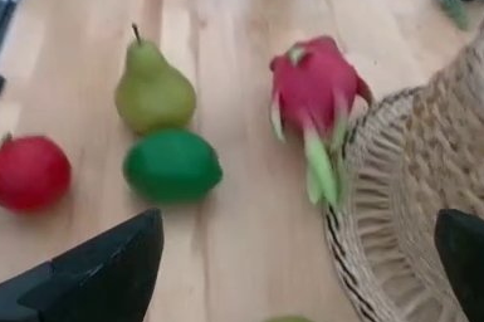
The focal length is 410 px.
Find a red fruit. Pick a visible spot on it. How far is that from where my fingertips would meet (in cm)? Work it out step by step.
Where the fingertips would meet: pixel (299, 225), depth ≈ 10.9 cm
Red fruit: pixel (24, 170), depth ≈ 31.7 cm
Ahead = object depth − fingertip depth = 31.7 − 10.9 = 20.8 cm
Right of the fingertips ≈ -19.5 cm
Down from the fingertips ≈ -0.7 cm
Total distance = √(ahead² + right² + down²) = √(20.8² + (-19.5)² + (-0.7)²) = 28.5 cm
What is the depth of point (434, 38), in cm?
56.7
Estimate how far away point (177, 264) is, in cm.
34.2
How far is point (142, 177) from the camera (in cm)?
33.8
